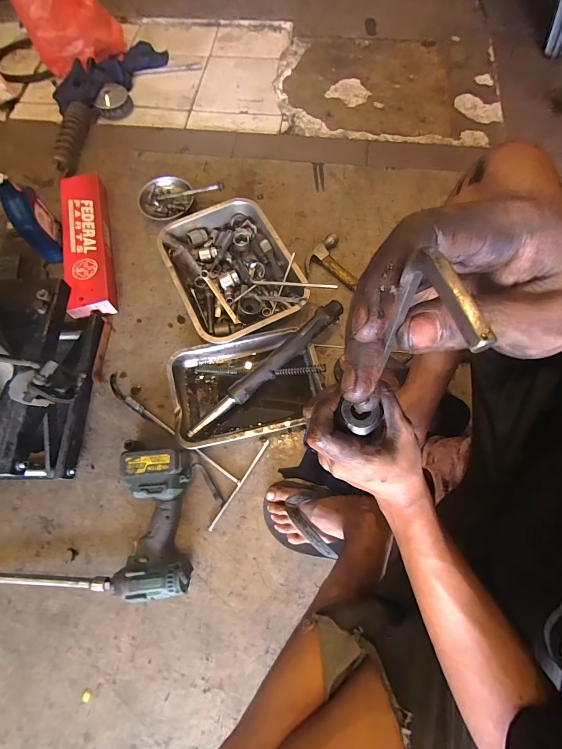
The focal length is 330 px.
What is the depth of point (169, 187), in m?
0.864
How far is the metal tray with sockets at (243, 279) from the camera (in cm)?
77.5
